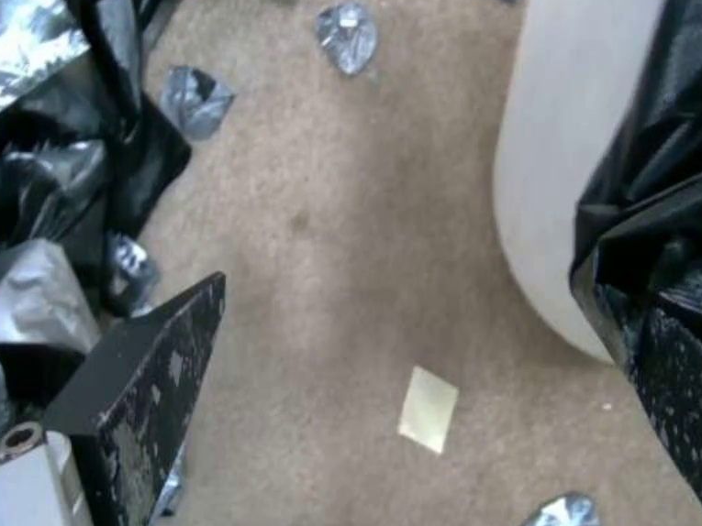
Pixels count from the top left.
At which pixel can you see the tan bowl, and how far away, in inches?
not found
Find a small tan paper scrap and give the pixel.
x=429, y=396
